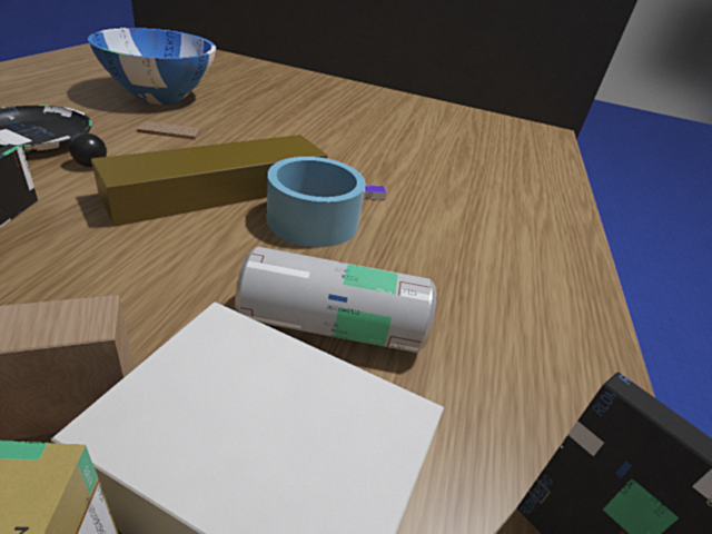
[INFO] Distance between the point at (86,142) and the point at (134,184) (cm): 12 cm
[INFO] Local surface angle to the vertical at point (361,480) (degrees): 90°
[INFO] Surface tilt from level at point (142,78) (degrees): 59°
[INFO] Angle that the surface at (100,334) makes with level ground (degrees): 2°
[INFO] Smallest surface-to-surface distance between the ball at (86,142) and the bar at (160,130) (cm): 8 cm
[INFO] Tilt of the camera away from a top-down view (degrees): 54°
